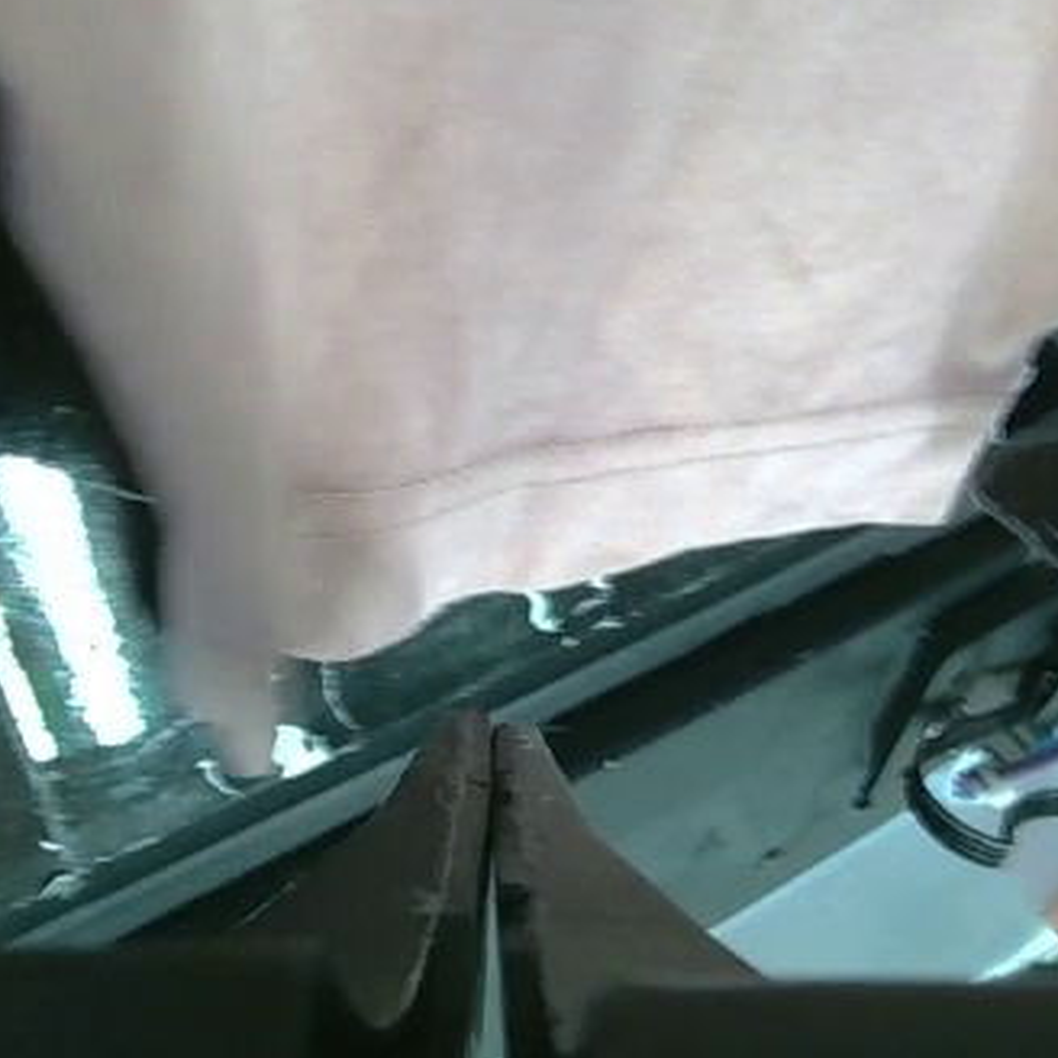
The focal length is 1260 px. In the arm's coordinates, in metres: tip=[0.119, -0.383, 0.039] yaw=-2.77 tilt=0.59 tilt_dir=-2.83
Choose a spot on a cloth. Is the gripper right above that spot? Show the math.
Cloth: pixel (537, 188)
Where the gripper would land: (403, 626)
Gap right in the picture ≈ 0.023 m
Gap up in the picture ≈ 0.052 m
Picture right, in the arm's axes = (cos(yaw), sin(yaw)) = (cos(-2.77), sin(-2.77)) = (-0.932, -0.363)
Picture up, in the arm's axes = (-sin(yaw), cos(yaw)) = (0.363, -0.932)
Move = gap right * picture right + gap up * picture up = 0.023 * (-0.932, -0.363) + 0.052 * (0.363, -0.932) = (-0.003, -0.057) m
New position = tip + move = (0.119, -0.383) + (-0.003, -0.057) = (0.116, -0.440) m
Length of the move = sqrt((-0.003)^2 + (-0.057)^2) = 0.057 m
Lined up (within 0.02 m)? 0.057 >= 0.02, so no
